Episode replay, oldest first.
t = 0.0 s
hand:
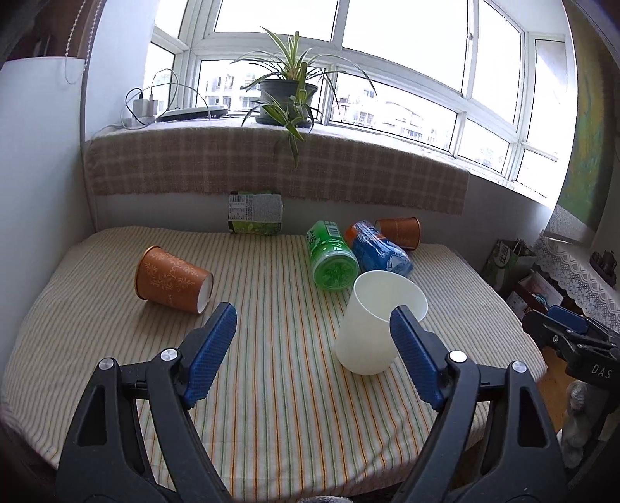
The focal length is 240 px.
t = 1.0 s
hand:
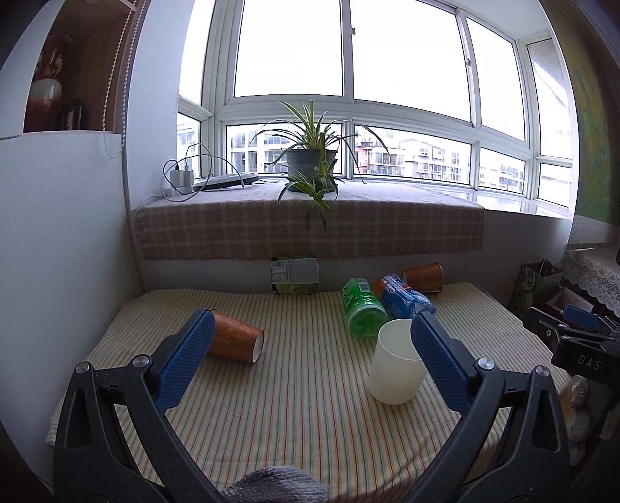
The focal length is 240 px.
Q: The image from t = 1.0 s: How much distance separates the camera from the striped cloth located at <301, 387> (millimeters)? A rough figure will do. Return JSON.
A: {"answer_mm": 280}
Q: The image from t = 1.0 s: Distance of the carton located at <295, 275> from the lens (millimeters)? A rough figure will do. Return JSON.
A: {"answer_mm": 482}
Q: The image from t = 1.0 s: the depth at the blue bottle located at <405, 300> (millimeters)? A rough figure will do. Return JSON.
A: {"answer_mm": 384}
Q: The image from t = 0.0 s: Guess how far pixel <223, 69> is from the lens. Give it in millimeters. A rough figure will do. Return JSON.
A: {"answer_mm": 911}
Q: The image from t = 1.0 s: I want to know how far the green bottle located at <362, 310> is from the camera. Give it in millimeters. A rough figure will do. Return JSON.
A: {"answer_mm": 356}
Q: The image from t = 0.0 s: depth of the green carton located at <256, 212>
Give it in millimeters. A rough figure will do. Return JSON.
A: {"answer_mm": 411}
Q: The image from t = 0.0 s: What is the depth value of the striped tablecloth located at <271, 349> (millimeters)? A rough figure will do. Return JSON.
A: {"answer_mm": 244}
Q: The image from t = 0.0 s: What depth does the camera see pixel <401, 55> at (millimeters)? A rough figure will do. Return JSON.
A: {"answer_mm": 1007}
